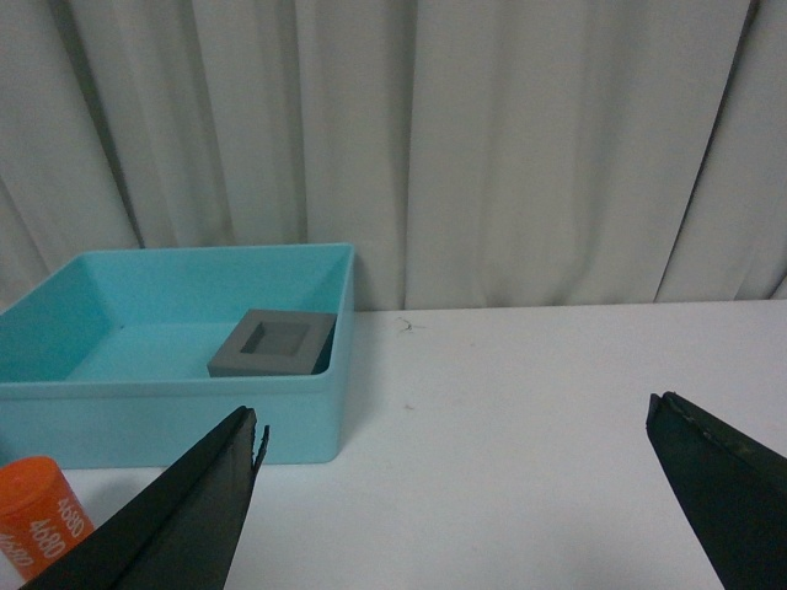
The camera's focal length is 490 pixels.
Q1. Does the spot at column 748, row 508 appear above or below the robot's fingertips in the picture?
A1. below

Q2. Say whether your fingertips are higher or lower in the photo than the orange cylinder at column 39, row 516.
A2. higher

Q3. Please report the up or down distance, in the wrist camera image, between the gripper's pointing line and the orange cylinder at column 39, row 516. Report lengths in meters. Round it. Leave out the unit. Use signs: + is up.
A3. -0.20

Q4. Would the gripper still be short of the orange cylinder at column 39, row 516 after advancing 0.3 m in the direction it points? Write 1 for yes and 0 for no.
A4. 0

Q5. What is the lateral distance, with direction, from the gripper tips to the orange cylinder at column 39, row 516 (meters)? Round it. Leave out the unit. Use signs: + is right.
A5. -0.23

